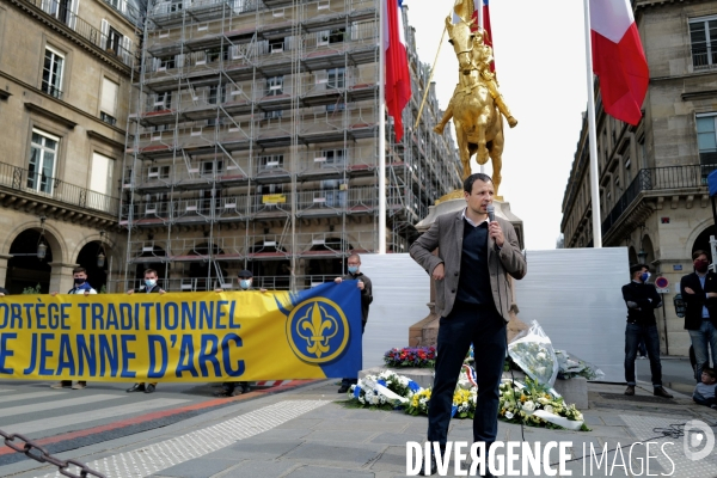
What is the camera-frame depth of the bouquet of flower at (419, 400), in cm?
481.2
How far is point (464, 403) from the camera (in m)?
4.65
